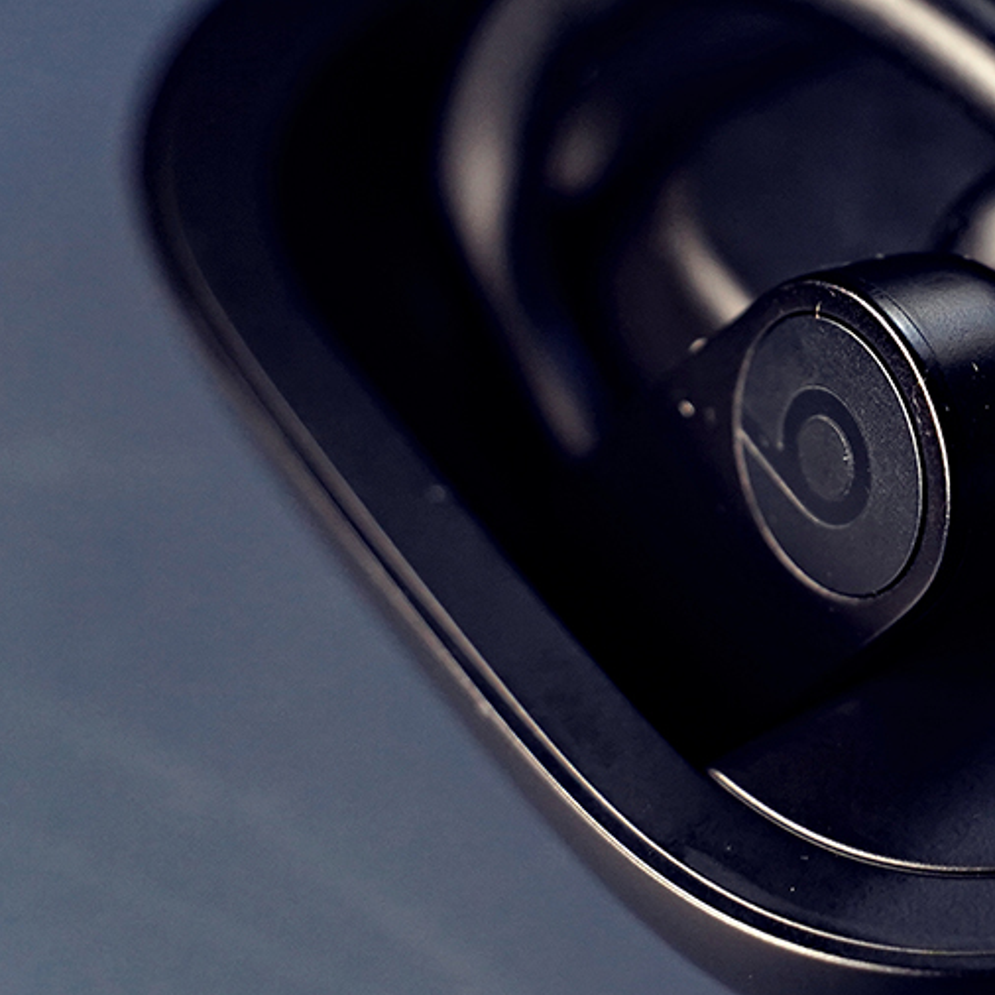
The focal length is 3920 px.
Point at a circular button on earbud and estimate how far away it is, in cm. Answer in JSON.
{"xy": [828, 455], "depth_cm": 17.4}
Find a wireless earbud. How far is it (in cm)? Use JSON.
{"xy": [903, 345], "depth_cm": 17.0}
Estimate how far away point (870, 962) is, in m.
0.163
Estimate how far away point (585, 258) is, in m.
0.200
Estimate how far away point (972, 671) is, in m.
0.176
